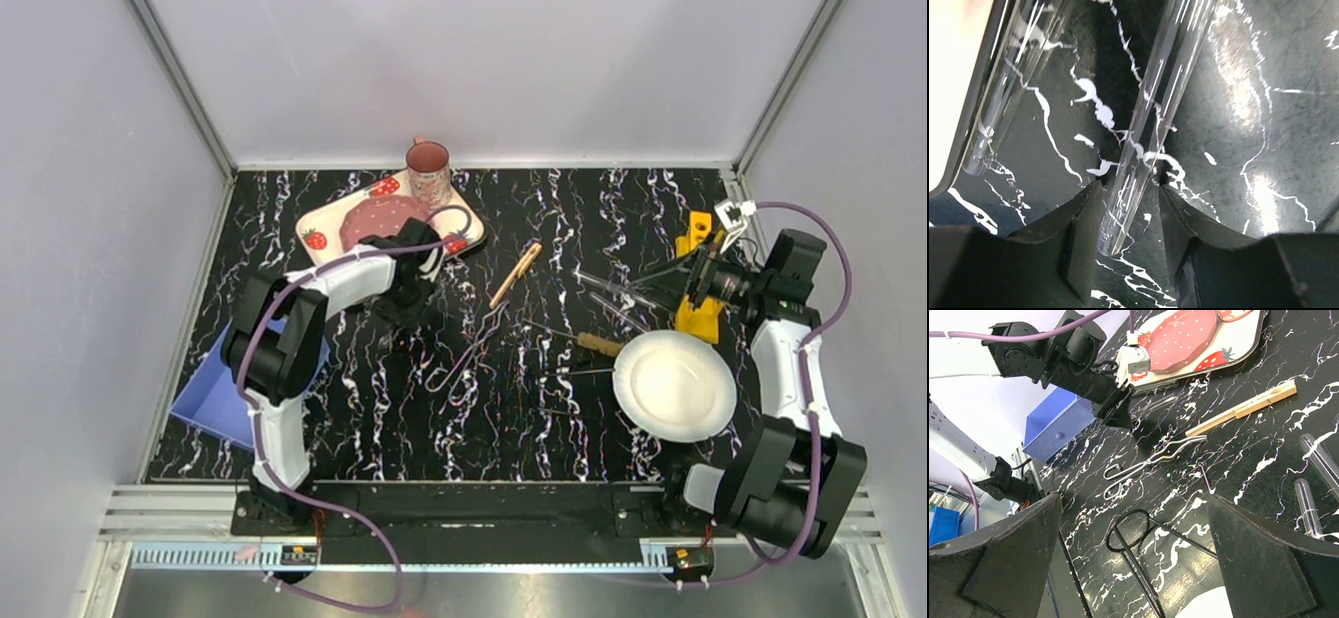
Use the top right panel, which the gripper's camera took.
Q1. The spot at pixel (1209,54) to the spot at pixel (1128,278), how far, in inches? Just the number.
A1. 7.3

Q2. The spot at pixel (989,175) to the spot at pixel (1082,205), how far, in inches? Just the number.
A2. 3.6

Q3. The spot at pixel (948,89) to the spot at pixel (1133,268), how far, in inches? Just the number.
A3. 6.9

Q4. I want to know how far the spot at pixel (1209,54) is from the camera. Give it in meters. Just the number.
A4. 0.106

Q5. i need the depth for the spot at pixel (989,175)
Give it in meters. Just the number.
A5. 0.158

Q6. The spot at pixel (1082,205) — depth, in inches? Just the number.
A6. 4.0

